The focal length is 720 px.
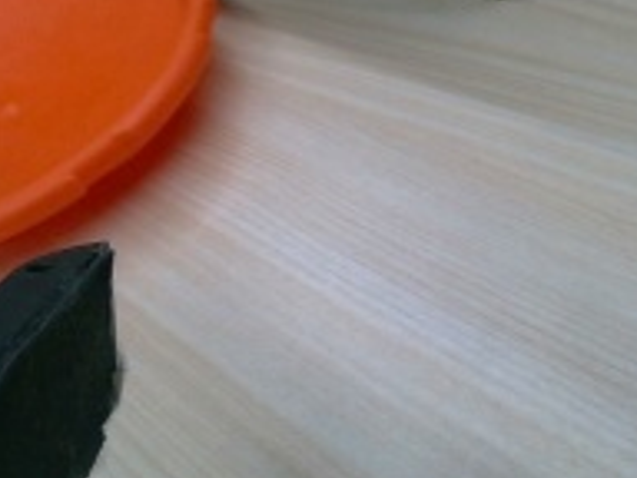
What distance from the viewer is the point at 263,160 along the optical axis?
0.196 meters

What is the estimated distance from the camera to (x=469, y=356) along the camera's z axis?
0.146m

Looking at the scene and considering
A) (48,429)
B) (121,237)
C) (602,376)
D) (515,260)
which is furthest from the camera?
(121,237)

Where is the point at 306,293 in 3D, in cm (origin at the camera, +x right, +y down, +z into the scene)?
(-0.3, 1.2, 16.5)

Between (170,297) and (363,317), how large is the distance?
4.8cm

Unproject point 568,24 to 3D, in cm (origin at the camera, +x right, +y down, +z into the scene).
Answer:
(7.1, -6.1, 20.5)

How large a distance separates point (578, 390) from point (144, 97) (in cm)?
12.6

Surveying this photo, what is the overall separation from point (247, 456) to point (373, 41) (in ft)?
0.436

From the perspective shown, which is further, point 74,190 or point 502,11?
point 502,11

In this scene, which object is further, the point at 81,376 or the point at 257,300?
the point at 257,300

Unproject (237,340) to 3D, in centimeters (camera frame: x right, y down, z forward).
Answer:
(-1.8, 2.3, 16.1)

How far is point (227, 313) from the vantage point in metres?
0.167

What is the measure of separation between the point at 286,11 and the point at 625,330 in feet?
0.504

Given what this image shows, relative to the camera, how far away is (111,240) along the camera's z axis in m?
0.190

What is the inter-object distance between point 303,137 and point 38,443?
0.450ft

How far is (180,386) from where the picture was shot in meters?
0.157

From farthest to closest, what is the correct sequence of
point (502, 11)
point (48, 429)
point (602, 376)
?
point (502, 11) > point (602, 376) > point (48, 429)

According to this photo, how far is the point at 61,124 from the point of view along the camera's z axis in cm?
21.9

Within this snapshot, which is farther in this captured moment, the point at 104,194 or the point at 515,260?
the point at 104,194

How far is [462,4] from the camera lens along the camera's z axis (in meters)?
0.222

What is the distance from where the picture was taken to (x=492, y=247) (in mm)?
162

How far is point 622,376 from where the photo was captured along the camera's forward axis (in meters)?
0.137

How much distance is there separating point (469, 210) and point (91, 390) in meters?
0.108
